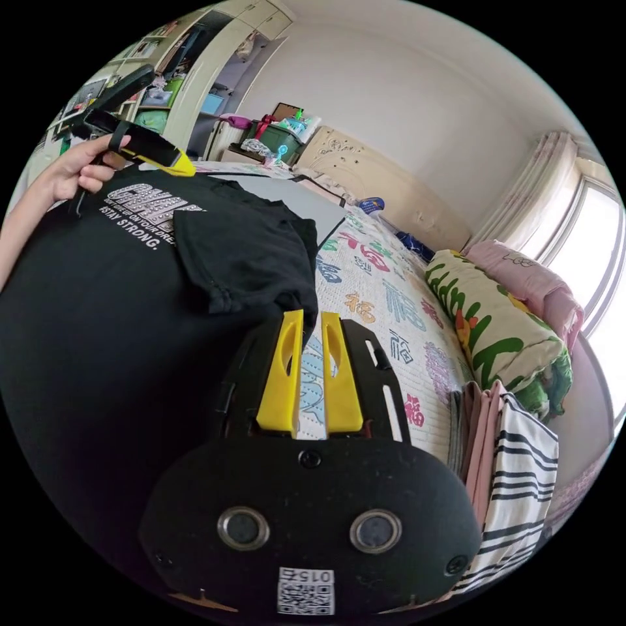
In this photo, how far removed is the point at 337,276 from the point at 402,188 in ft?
8.773

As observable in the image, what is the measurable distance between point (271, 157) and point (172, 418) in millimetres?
2686

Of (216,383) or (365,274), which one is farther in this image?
(365,274)

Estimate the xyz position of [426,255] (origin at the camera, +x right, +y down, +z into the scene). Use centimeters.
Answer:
(145.6, -81.0, 204.2)

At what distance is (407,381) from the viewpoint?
1.191ft

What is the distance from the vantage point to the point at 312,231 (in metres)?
0.538

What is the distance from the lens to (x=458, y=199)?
6.239 feet

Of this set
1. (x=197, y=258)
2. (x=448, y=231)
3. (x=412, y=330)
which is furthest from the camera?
(x=448, y=231)

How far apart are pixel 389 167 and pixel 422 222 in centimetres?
94.9

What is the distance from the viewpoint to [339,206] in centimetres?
148.9

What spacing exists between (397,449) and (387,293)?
0.626 meters

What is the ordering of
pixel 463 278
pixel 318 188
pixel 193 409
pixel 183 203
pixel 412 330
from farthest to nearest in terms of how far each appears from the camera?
pixel 318 188, pixel 463 278, pixel 412 330, pixel 183 203, pixel 193 409

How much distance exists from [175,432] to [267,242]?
0.396 m

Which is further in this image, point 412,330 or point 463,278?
point 463,278

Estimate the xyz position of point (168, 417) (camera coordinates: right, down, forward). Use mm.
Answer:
(-151, 102, 140)

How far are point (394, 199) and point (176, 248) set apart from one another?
2.901m

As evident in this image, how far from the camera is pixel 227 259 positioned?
0.310 metres

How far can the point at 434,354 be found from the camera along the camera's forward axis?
0.508 m

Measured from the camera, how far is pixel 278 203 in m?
0.618

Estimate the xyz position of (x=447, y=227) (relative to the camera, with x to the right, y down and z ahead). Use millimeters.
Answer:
(2059, -1388, 2197)

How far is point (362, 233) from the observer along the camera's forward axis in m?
1.096

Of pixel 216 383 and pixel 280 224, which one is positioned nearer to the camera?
pixel 216 383

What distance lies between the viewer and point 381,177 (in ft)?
6.852
